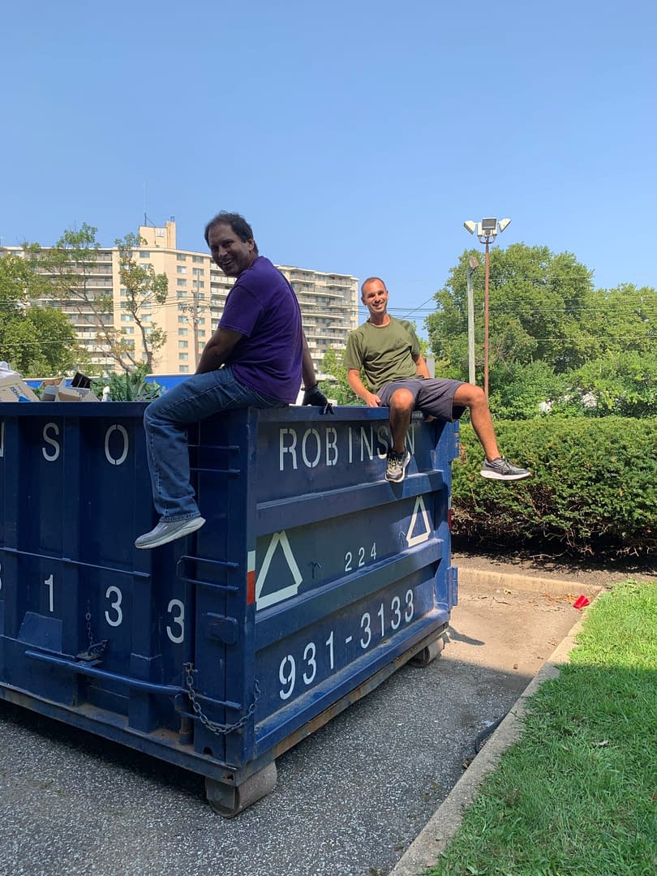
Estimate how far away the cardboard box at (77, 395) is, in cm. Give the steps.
Edge pixels: (55, 398), (98, 398)
Physical size: about 21.1 cm
Apparent size = 98 - 55 = 43 px
Focal length: about 670 px
Distance from the camera = focal length * physical size / apparent size = 670 * 21.1 / 43 = 328.8 cm
